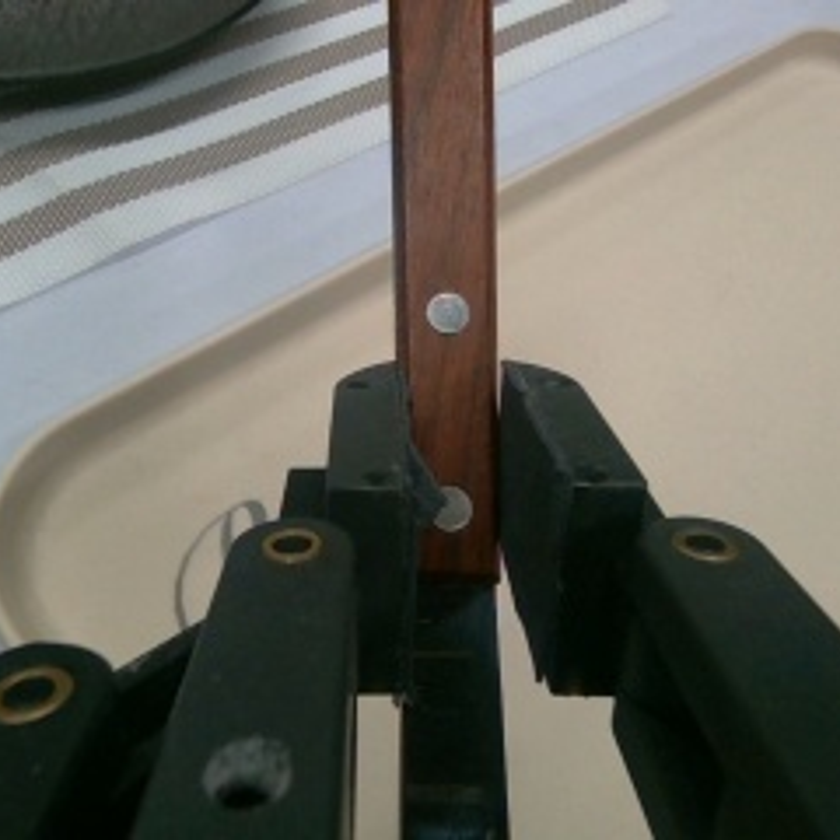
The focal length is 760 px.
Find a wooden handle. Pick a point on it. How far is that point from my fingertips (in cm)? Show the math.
Where the fingertips would meet: at (442, 434), depth ≈ 11.2 cm
Wooden handle: at (453, 274), depth ≈ 10.0 cm
Forward = object depth − fingertip depth = 10.0 − 11.2 = -1.2 cm
Right of the fingertips ≈ 0.0 cm
Down from the fingertips ≈ -2.1 cm
Total distance = √(forward² + right² + down²) = √((-1.2)² + 0.0² + (-2.1)²) = 2.4 cm
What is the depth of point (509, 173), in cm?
25.7
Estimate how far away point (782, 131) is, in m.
0.29
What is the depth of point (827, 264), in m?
0.26
